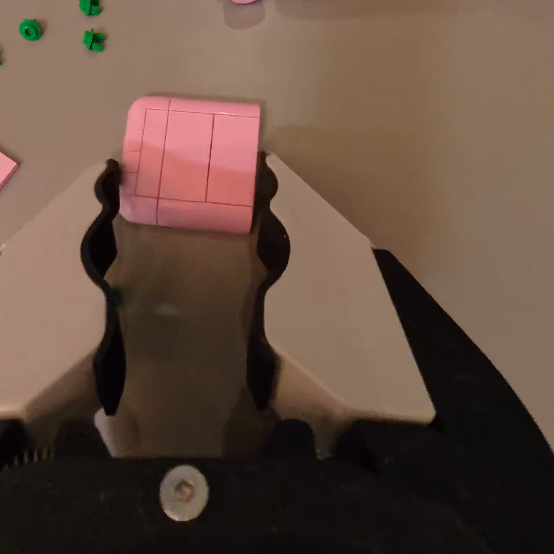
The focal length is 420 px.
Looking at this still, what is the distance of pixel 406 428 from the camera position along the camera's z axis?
7.1cm

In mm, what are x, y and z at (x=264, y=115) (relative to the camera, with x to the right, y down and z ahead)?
(-5, -61, 151)

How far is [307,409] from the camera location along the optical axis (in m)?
0.074

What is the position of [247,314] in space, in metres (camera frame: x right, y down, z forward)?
(-0.011, 0.011, 0.147)

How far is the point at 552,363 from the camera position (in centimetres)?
16.3

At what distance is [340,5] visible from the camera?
0.158 metres

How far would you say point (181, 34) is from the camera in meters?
0.147

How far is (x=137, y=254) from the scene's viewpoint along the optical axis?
0.141 metres

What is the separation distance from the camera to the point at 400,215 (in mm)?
158

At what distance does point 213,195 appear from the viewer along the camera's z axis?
13.8 cm

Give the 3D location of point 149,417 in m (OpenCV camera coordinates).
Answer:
(-0.043, 0.045, 0.140)

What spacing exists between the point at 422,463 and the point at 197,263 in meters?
0.095

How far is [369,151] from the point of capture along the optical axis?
0.157 meters
